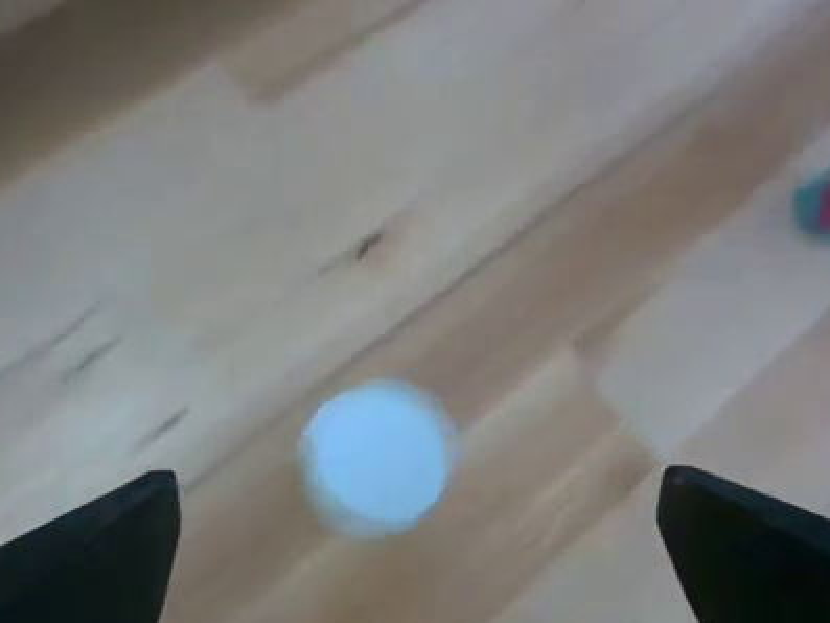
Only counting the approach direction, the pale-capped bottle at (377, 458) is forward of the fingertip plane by 0.014 metres.
